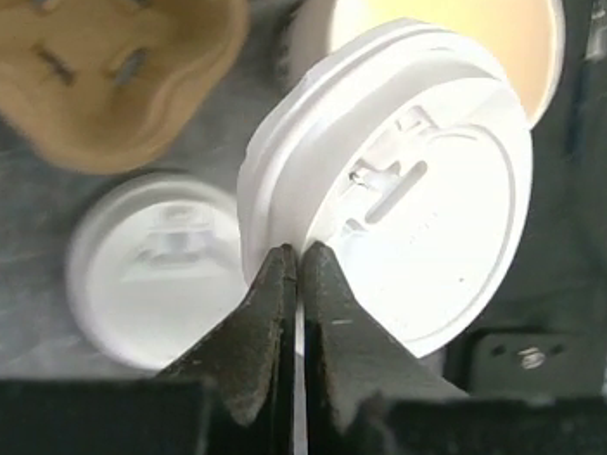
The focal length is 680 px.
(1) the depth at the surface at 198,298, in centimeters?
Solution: about 31.0 cm
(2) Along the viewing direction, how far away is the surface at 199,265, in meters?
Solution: about 0.307 m
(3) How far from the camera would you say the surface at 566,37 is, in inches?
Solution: about 14.4 in
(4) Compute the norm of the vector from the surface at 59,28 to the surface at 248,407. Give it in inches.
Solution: about 10.1 in
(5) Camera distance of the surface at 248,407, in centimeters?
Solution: about 6.9 cm
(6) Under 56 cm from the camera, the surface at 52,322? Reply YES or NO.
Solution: YES
